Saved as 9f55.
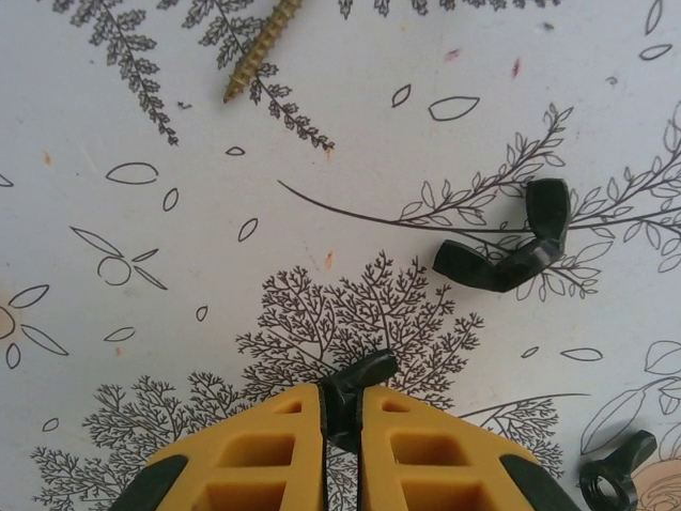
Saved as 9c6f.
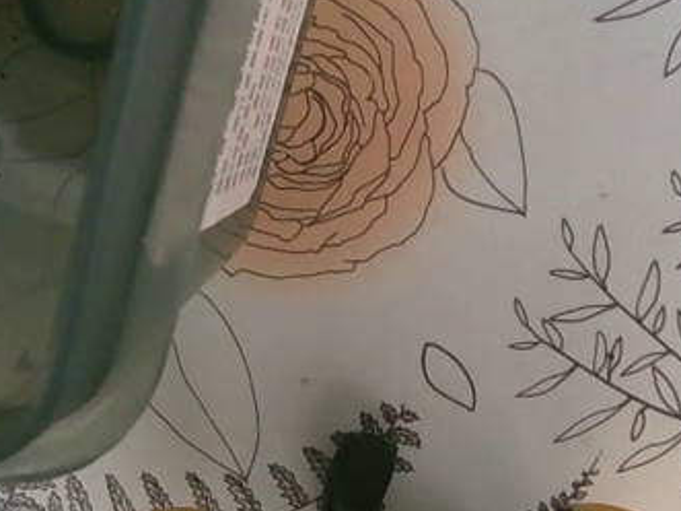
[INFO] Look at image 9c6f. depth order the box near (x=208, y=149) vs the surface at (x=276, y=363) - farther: The surface at (x=276, y=363).
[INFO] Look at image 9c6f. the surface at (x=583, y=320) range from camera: 90 millimeters.
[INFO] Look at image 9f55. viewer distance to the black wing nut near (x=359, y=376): 91 millimeters.
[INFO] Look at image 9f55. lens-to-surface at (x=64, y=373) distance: 95 millimeters.
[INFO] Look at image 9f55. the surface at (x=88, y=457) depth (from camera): 103 millimeters.
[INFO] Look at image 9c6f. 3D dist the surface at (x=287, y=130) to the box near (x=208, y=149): 45 millimeters.
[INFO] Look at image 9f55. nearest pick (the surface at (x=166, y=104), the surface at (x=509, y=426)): The surface at (x=166, y=104).
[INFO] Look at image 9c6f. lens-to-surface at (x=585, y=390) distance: 91 millimeters.
